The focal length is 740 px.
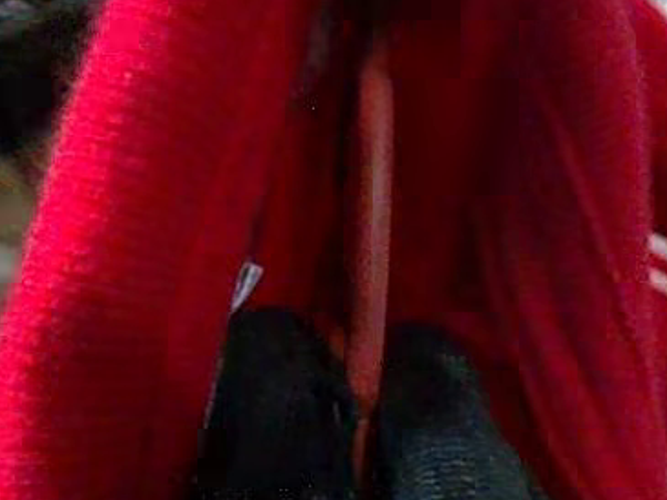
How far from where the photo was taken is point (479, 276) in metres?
0.100

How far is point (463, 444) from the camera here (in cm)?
6.4

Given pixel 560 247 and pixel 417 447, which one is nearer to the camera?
pixel 417 447

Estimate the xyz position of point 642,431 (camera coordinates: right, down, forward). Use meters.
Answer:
(0.039, 0.023, 0.094)

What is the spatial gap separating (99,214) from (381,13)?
0.154 feet

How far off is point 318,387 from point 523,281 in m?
0.037

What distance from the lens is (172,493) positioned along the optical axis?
59mm

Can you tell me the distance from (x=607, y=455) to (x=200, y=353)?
60 mm

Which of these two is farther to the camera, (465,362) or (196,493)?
(465,362)

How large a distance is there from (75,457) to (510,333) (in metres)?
0.061

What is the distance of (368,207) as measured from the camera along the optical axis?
0.083 metres

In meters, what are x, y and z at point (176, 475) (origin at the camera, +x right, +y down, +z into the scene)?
(-0.013, 0.019, 0.059)

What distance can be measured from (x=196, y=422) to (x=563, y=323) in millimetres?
51

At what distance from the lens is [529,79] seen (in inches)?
3.25

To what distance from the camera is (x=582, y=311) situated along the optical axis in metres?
0.090

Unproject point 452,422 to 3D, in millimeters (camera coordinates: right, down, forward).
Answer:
(11, 16, 67)

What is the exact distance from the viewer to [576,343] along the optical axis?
9.2 centimetres

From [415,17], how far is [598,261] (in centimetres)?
3.6

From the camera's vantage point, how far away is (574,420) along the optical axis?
94 mm

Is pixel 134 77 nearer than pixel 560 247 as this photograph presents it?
Yes

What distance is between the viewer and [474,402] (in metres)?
0.071
